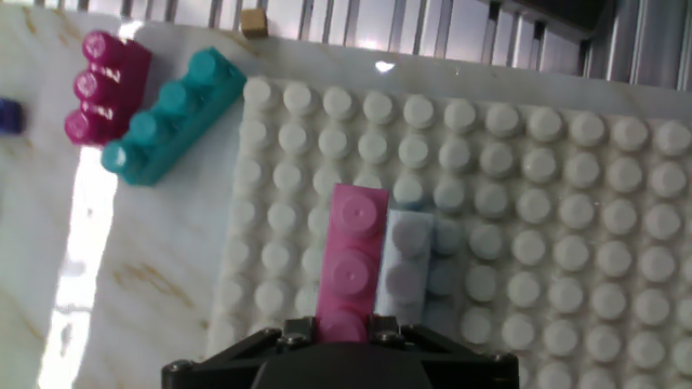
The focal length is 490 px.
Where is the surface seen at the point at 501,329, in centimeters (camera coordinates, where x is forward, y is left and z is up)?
(36.8, -11.4, -10.4)

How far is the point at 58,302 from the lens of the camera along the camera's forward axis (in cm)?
41.9

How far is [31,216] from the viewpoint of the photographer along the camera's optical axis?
1.391ft

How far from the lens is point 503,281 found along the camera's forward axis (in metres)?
0.370

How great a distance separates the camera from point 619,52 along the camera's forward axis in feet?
1.344

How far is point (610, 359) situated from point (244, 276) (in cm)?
27.9

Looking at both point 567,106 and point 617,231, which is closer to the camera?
point 617,231

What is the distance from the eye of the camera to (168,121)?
0.376 m

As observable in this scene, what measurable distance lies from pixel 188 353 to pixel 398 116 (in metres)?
0.263

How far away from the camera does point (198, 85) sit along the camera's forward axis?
1.237 feet

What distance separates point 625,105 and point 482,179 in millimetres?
143

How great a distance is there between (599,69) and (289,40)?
0.860 feet

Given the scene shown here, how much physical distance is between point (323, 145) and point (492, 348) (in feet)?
0.652

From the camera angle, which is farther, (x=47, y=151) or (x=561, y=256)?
(x=47, y=151)

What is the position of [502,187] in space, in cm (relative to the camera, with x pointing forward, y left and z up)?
(37.1, -11.6, 0.2)

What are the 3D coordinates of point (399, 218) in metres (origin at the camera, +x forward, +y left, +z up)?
(0.325, -0.034, -0.019)

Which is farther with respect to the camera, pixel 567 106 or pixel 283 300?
pixel 567 106

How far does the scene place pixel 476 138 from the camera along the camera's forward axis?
374mm

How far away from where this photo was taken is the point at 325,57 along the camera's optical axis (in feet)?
1.370

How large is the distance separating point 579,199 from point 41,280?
44.4 centimetres

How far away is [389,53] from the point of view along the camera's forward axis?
0.415m
